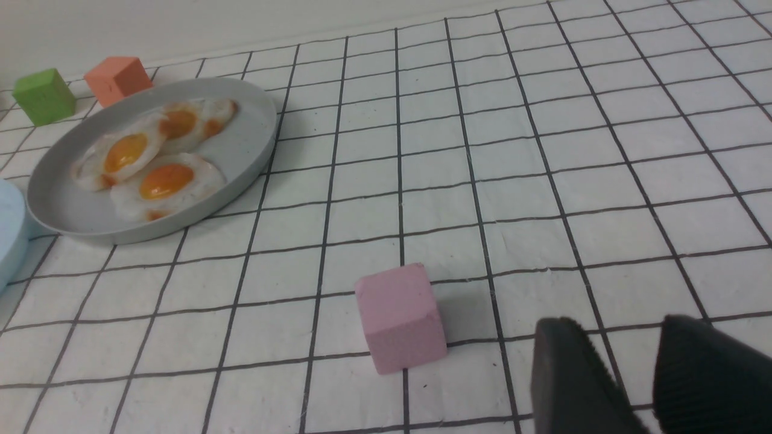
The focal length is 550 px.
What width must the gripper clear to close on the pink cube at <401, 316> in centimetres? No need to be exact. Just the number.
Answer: 3
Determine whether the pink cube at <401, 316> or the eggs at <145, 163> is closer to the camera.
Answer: pink cube
